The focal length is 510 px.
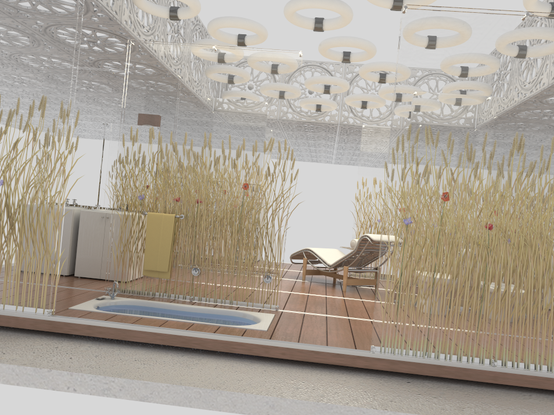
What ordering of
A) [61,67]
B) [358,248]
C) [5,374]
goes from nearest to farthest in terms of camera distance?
[5,374]
[61,67]
[358,248]

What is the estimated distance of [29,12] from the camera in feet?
13.4

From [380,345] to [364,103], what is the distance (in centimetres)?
621

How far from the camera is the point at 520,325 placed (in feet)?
12.2

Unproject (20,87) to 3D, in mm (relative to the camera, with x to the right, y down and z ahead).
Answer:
(-2030, -945, 4096)

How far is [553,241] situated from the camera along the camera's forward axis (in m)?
3.70

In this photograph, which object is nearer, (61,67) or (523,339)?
(523,339)

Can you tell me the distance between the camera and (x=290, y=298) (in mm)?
5984

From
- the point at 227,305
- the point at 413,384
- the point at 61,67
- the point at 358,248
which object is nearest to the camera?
the point at 413,384

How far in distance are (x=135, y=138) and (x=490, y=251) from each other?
3.53 metres

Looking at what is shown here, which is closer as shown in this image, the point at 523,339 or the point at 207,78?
the point at 523,339

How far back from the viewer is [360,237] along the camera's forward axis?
6.77 meters

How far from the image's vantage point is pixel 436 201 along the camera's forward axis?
378 centimetres

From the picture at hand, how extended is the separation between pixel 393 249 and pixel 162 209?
8.22ft

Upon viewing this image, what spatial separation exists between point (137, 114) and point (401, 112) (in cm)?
279

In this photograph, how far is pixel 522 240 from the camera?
3.72m

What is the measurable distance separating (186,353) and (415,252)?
189 cm

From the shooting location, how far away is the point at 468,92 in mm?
3775

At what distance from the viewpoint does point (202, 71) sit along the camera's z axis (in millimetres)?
5241

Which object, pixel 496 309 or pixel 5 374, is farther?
pixel 496 309

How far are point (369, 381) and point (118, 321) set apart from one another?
200cm

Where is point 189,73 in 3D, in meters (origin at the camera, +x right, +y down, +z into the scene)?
(-0.89, -1.36, 5.25)

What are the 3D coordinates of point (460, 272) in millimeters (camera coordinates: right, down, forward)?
(1343, 477, 3759)
